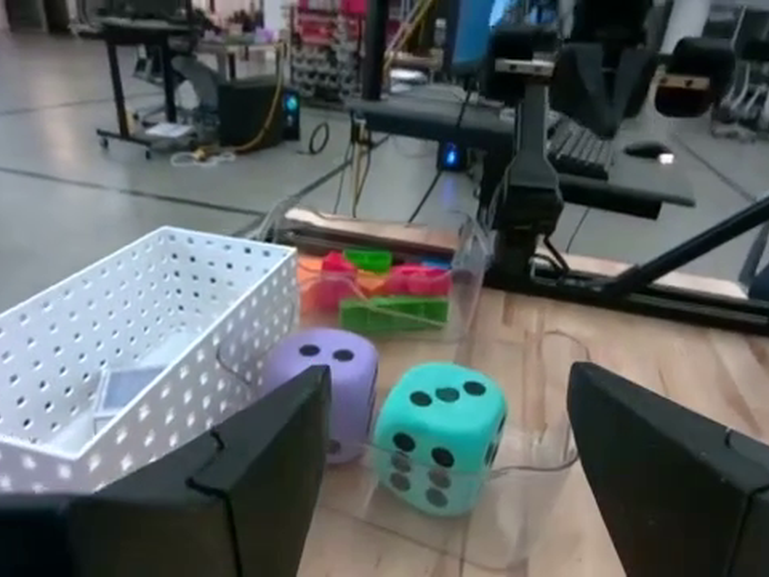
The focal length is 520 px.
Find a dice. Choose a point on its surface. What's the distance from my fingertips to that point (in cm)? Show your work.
Where the fingertips would meet: pixel (454, 384), depth ≈ 11.0 cm
Dice: pixel (439, 425), depth ≈ 35.2 cm
Forward = object depth - fingertip depth = 35.2 - 11.0 = 24.2 cm
Right of the fingertips ≈ 1.2 cm
Down from the fingertips ≈ 7.0 cm
Total distance = √(forward² + right² + down²) = √(24.2² + 1.2² + 7.0²) = 25.2 cm
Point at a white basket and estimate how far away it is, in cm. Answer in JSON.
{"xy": [194, 290], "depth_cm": 53.4}
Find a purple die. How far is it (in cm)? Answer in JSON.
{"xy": [332, 347], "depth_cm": 42.0}
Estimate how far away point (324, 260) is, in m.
0.62
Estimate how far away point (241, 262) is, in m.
0.51
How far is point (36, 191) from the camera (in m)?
3.37
